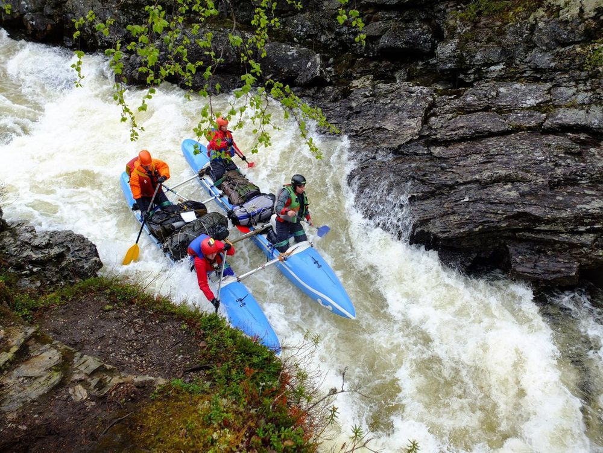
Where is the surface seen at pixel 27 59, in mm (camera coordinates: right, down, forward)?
(-8663, -5270, 12602)

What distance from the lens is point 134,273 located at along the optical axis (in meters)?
7.43

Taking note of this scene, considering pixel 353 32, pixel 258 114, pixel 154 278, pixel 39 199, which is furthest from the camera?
pixel 353 32

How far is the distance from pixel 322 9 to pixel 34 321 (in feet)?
36.6

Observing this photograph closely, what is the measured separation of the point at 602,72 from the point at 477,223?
4402 millimetres

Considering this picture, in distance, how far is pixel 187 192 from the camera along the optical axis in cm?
935

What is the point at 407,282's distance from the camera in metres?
7.31

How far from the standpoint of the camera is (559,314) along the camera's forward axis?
6.63 meters

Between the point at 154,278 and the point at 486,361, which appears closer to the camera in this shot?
the point at 486,361

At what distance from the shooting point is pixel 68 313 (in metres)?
5.57

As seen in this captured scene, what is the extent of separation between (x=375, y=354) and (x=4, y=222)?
6.70 meters

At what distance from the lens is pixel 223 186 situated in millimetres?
8781

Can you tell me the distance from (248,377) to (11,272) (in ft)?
13.6

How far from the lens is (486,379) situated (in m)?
5.91

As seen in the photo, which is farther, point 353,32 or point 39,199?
point 353,32

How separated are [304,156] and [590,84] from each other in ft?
20.2

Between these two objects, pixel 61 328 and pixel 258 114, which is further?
pixel 61 328

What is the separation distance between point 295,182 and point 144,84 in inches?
319

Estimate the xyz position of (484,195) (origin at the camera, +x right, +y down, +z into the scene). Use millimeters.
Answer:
(3387, -564, 7379)

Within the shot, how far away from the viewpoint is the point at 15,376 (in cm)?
405

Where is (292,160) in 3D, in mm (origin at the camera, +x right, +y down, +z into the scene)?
(-214, -1604, 9773)

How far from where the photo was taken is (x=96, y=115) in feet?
37.2

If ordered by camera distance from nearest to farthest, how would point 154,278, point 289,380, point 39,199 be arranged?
1. point 289,380
2. point 154,278
3. point 39,199
